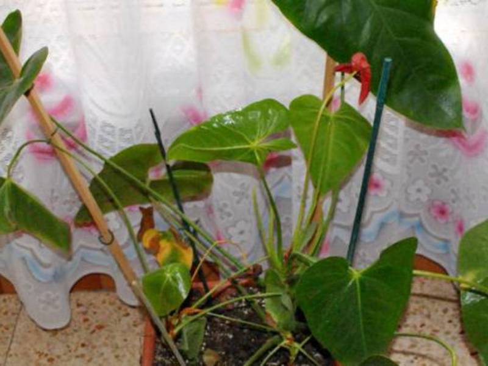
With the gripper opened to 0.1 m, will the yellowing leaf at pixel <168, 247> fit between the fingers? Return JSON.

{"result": true}

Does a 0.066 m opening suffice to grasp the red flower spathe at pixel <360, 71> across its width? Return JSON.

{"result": true}

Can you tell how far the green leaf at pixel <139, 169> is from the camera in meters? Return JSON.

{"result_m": 2.01}

